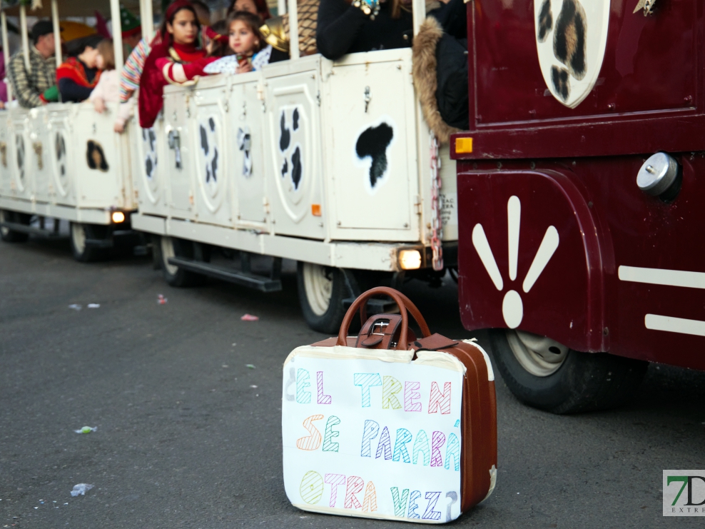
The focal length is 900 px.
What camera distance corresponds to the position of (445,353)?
10.4 feet

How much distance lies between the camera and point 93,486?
12.9 ft

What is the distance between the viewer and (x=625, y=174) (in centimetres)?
381

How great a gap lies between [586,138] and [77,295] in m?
6.51

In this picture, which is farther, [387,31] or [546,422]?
[387,31]

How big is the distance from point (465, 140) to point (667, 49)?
4.36 ft

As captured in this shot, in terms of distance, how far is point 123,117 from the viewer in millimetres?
10185

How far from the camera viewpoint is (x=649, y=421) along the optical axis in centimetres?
437

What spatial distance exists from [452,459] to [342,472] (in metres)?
0.45

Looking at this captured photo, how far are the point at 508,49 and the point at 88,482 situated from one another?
280 centimetres

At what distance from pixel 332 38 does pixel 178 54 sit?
3.22 meters

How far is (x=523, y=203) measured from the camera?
433cm

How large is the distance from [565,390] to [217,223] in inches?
177

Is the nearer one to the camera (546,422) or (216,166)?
(546,422)

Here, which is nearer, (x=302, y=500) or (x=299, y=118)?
(x=302, y=500)

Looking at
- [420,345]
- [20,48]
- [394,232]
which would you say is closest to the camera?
[420,345]

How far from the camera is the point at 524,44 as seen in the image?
4.29 m

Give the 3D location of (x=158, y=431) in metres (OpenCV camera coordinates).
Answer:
(-1.00, 0.86, 4.68)

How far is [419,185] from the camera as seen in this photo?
577 cm

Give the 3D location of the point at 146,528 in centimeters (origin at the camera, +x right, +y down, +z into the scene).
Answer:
(-78, 100, 343)

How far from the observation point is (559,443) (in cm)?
414

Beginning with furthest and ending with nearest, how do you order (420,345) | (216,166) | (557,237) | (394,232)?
(216,166), (394,232), (557,237), (420,345)

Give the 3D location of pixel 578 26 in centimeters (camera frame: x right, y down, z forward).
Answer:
(99, -105, 396)
